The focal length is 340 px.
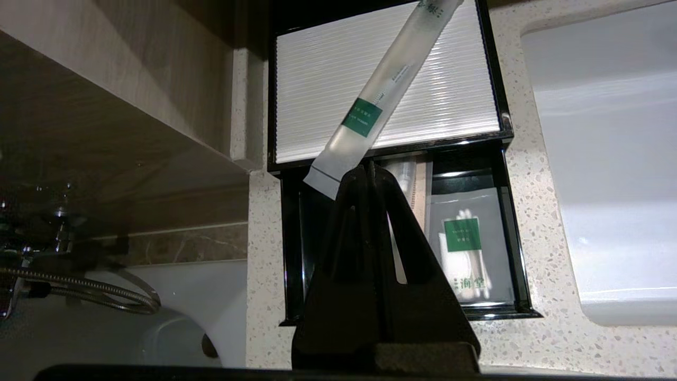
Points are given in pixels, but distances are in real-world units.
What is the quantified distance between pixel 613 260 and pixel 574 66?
0.239 metres

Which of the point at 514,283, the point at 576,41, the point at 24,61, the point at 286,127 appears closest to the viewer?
the point at 24,61

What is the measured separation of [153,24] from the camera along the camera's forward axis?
11.00 inches

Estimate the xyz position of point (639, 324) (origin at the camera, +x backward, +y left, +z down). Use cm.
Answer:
(-27.7, -24.3, 10.3)

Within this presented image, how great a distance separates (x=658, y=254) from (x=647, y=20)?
0.849ft

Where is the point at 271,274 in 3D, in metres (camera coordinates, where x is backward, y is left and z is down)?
(-0.368, 0.073, 0.084)

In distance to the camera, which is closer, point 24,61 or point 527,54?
point 24,61

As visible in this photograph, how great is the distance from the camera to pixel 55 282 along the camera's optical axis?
21.87 inches

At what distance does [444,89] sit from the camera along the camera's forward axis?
29.5 cm

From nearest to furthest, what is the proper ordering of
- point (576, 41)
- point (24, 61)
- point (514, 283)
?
point (24, 61)
point (514, 283)
point (576, 41)

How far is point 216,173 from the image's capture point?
0.398 meters

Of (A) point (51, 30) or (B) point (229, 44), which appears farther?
(B) point (229, 44)

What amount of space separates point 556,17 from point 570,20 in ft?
0.055

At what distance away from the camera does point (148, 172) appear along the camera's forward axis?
0.385 m

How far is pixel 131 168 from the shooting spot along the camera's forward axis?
37.1cm

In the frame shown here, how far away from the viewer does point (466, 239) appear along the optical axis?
1.000 ft

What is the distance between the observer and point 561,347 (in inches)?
11.14

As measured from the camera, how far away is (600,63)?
16.26 inches

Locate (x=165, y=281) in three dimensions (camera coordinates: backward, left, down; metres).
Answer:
(-0.674, 0.343, 0.166)

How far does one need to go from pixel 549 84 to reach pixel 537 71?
0.037 m

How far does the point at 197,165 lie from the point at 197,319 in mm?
394

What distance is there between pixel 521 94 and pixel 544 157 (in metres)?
0.070

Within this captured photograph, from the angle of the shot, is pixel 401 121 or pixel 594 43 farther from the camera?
pixel 594 43
